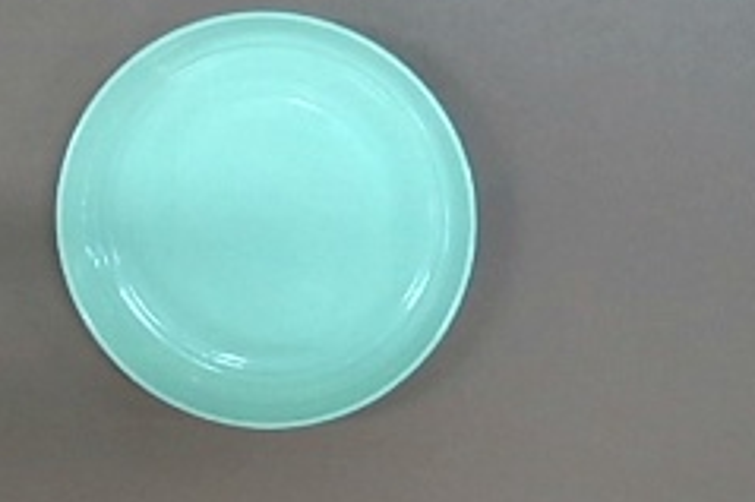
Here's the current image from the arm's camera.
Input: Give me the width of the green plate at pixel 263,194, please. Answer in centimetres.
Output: 19.7 cm, roughly.
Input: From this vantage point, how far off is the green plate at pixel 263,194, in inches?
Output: Its depth is about 23.4 in.
